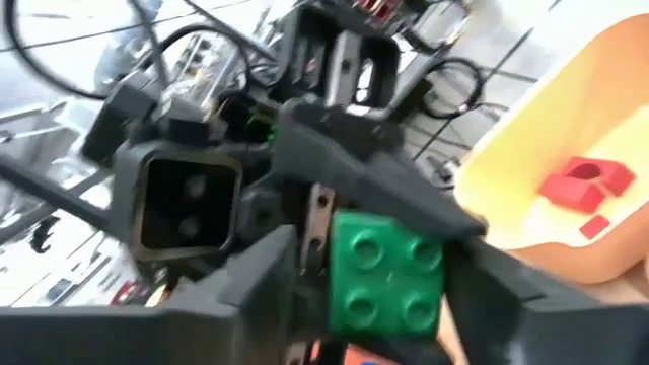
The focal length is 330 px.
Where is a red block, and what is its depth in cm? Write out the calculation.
Pixel: (573, 193)
Endpoints: (568, 207), (576, 178)
Apparent span = sqrt((576 - 568)^2 + (207 - 178)^2) = 30 px
True span: about 3.6 cm
Distance = focal length * true span / apparent span = 330 * 3.6 / 30 = 39.6 cm
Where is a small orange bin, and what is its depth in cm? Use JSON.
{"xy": [580, 117], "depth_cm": 42.4}
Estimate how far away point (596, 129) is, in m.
0.426
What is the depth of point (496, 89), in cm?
236.7
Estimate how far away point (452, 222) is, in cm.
8.7
